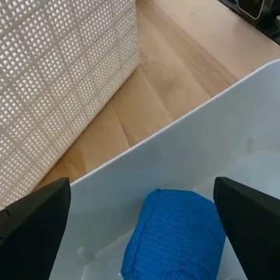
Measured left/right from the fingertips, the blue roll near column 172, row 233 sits 1.7 centimeters right.
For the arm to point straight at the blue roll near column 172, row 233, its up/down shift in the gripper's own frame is 3.6 centimeters down.
